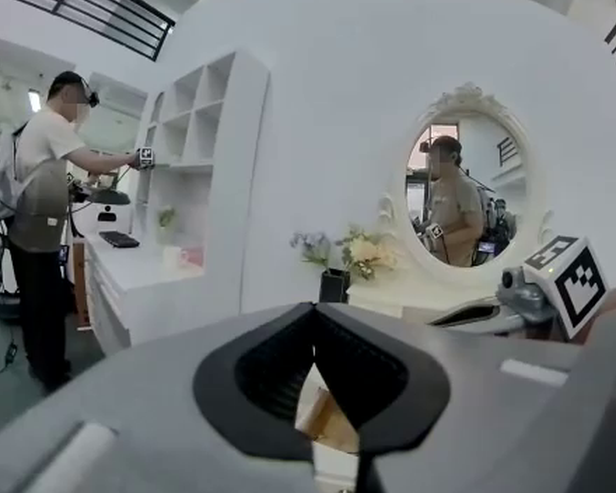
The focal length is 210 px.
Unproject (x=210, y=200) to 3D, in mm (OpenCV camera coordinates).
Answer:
(-444, -194, 895)

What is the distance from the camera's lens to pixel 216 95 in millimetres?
968

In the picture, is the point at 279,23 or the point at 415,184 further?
the point at 279,23

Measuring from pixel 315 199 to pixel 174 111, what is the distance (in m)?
1.239

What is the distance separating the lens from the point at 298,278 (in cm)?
98.7

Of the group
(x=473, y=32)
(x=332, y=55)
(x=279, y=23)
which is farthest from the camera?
(x=279, y=23)

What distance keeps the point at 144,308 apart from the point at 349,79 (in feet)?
4.340

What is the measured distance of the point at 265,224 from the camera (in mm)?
1063

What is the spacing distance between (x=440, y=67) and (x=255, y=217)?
3.693 feet

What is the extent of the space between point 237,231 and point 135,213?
1.011m

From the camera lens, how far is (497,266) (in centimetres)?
59.6

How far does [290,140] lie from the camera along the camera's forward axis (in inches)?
37.42

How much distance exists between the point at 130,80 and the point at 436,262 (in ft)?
11.557

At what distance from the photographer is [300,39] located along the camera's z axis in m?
0.860

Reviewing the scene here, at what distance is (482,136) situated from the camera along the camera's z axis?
0.581 metres

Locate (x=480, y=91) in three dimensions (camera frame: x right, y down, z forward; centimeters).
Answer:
(63.6, -52.5, 49.4)

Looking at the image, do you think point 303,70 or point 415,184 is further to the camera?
point 303,70

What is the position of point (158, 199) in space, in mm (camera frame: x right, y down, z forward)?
(-1016, -278, 1243)

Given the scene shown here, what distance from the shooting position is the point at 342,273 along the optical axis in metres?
0.789

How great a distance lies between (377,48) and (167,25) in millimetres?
3502

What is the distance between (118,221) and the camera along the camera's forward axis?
1527 mm

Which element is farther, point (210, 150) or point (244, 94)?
point (210, 150)

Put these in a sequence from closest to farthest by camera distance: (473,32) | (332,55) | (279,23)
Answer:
(473,32) < (332,55) < (279,23)
